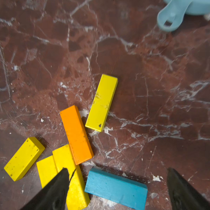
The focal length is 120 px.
Prompt: How far do the arm's fingertips sit from the light blue dish at (171, 16)?
[1] 22.3 centimeters
[2] 10.8 centimeters
[3] 46.2 centimeters
Response: [1]

Prompt: Which gripper-frame move puts the fingers right at the teal-blue block at (117, 187)?
[1] 0.1 centimeters left, then 9.1 centimeters up, then 4.3 centimeters forward
[2] 0.1 centimeters left, then 9.1 centimeters down, then 4.3 centimeters forward
Response: [2]

Prompt: Must the end effector translate rightward to align with the orange block at (76, 134)?
[1] Yes
[2] No
Response: [2]

Prompt: How far ahead along the tool axis is the orange block at (76, 134) from the TCP?
[1] 6.2 centimeters
[2] 9.1 centimeters
[3] 4.3 centimeters
[4] 3.0 centimeters
Response: [2]

